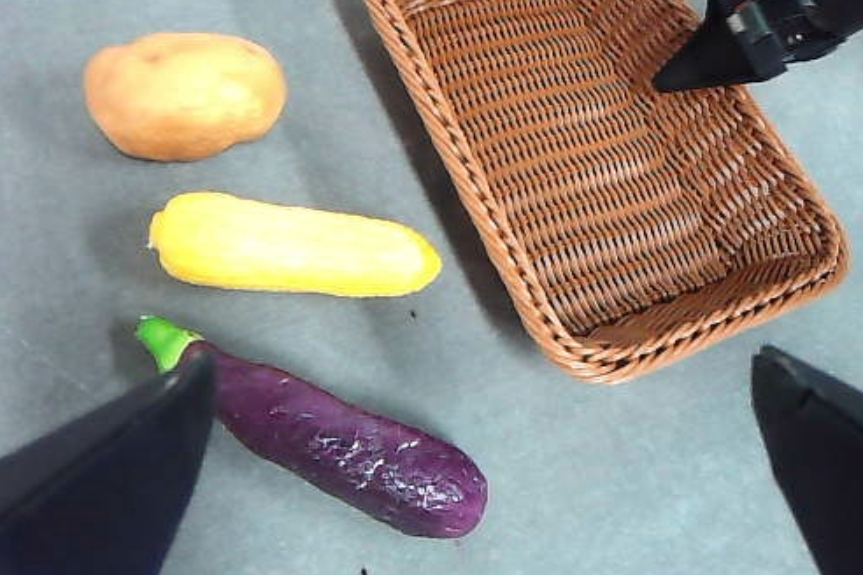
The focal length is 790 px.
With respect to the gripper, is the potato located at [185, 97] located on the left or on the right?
Relative to the end effector, the potato located at [185, 97] falls on the left.

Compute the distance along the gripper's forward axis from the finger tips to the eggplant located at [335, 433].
Projected onto the approach axis, the distance from the fingertips to the eggplant located at [335, 433] comes to 6.5 in.

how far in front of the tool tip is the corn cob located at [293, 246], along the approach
To be level with the corn cob located at [293, 246], the gripper must still advance 8.9 in.

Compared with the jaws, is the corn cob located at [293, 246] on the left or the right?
Measured against the claw, the corn cob located at [293, 246] lies left.

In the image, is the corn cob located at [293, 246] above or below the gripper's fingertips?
In the image, the corn cob located at [293, 246] is above the gripper's fingertips.

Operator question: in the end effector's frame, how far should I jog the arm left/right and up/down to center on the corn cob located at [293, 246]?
To line the gripper up with the corn cob located at [293, 246] in its own frame, it should move 3.5 in to the left and 2.8 in down.

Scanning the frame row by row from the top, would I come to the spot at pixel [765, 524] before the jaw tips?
No.

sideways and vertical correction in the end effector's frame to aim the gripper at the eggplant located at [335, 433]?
The alignment correction needed for the eggplant located at [335, 433] in gripper coordinates is 2.5 in to the left and 5.1 in down.

